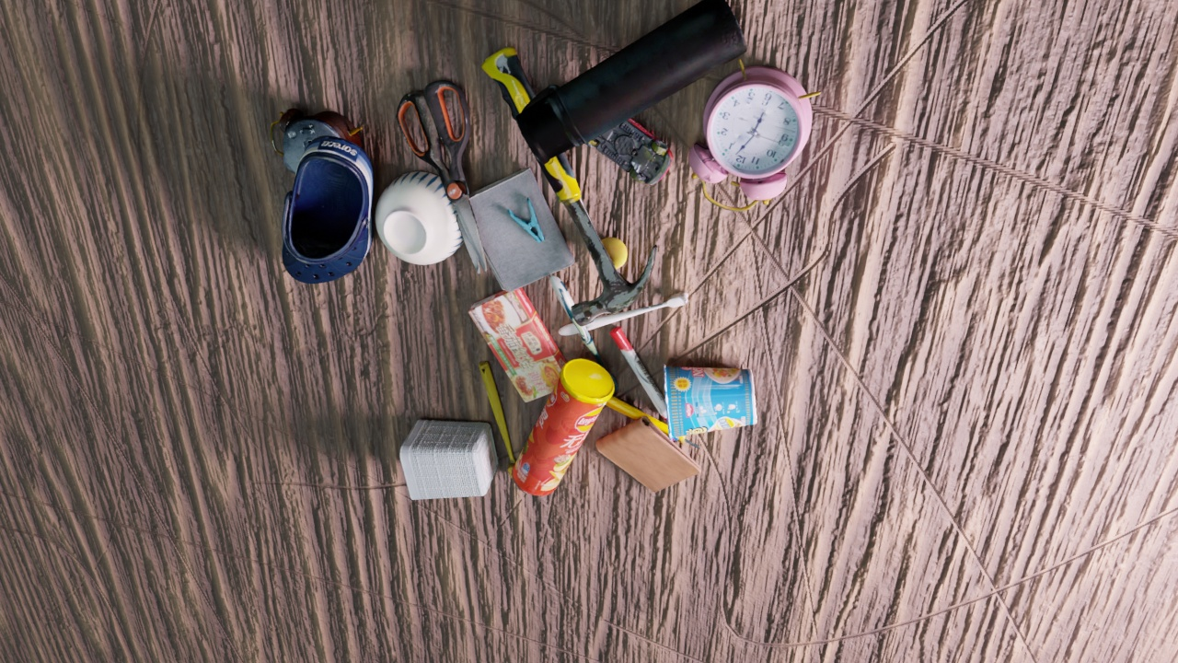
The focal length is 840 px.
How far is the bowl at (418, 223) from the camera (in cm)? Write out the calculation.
Opposite edges: (418, 171), (418, 265)
True span across the view ≈ 11.6 cm
Apparent span = 265 - 171 = 94 px
Distance from the camera = focal length * true span / apparent span = 840 * 11.6 / 94 = 103.7 cm
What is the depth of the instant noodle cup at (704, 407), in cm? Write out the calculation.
Opposite edges: (666, 401), (755, 401)
True span across the view ≈ 11.3 cm
Apparent span = 755 - 666 = 89 px
Distance from the camera = focal length * true span / apparent span = 840 * 11.3 / 89 = 106.7 cm
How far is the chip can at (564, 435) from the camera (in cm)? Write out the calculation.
Opposite edges: (598, 363), (532, 495)
True span across the view ≈ 19.6 cm
Apparent span = sqrt((598 - 532)^2 + (495 - 363)^2) = 148 px
Distance from the camera = focal length * true span / apparent span = 840 * 19.6 / 148 = 111.2 cm
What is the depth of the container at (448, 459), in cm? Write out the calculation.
Opposite edges: (399, 459), (497, 459)
True span across the view ≈ 13.8 cm
Apparent span = 497 - 399 = 98 px
Distance from the camera = focal length * true span / apparent span = 840 * 13.8 / 98 = 118.3 cm
